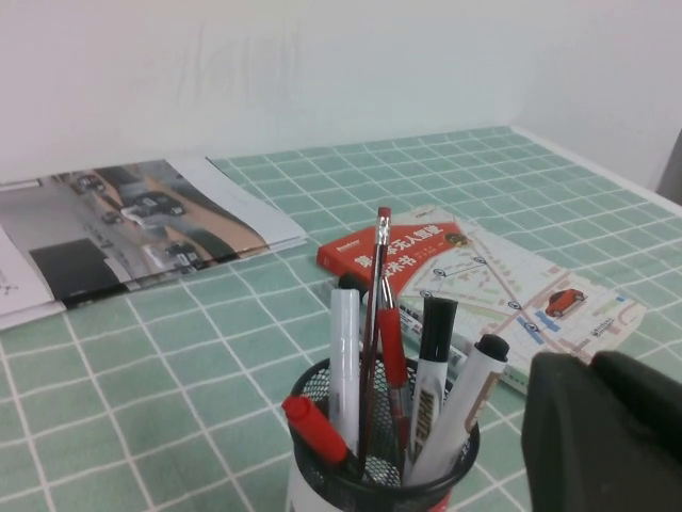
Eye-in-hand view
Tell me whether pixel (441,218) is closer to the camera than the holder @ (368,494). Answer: no
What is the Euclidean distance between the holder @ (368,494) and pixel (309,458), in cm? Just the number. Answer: 2.6
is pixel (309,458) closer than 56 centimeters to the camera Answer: yes
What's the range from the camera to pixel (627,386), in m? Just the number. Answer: 0.098
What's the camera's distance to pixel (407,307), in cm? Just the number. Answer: 50.5
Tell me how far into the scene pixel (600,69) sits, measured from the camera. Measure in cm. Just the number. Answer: 97.2
